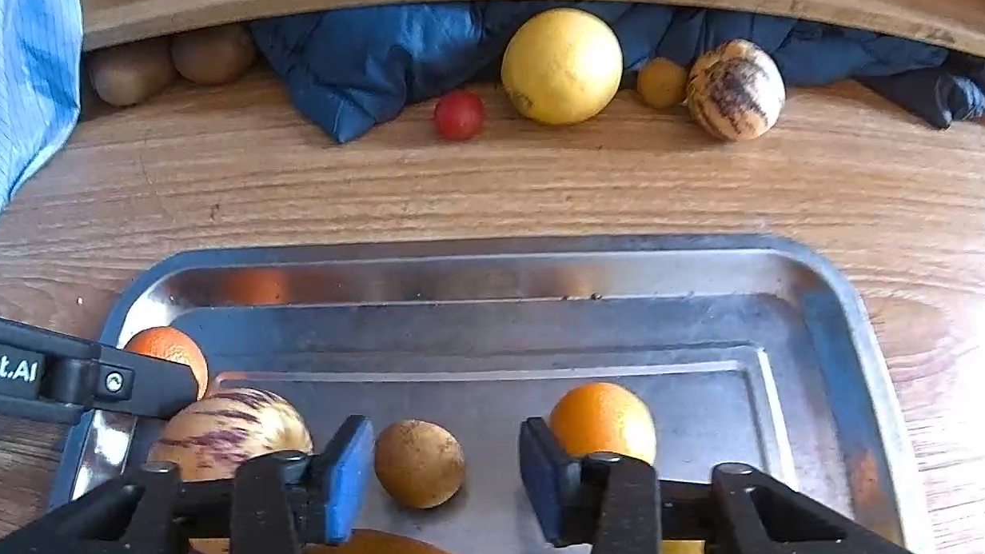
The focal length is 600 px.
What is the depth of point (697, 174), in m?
0.26
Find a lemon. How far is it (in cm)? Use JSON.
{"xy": [561, 67], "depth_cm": 24.8}
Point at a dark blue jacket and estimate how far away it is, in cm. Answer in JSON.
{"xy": [360, 65], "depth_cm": 28.3}
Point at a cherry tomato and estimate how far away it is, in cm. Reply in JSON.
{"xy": [460, 115], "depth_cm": 27.2}
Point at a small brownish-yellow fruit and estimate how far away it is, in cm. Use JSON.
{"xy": [420, 463], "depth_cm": 16.8}
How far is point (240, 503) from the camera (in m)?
0.08
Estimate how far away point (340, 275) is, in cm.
22.6
